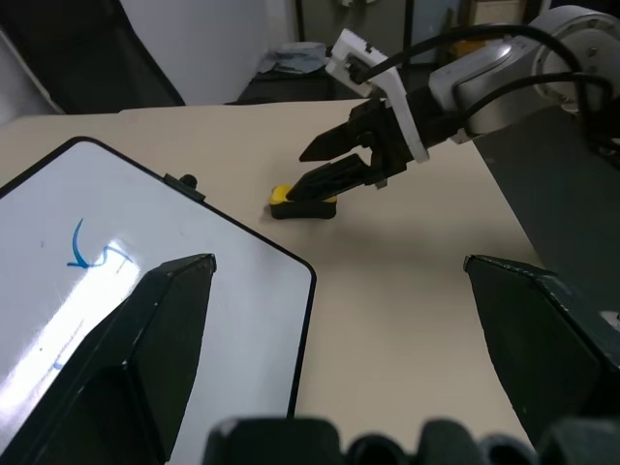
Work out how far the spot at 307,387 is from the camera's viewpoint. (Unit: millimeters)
241
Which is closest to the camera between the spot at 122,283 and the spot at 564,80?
spot at 122,283
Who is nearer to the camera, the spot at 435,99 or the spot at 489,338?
spot at 489,338
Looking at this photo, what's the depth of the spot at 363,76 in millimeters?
278
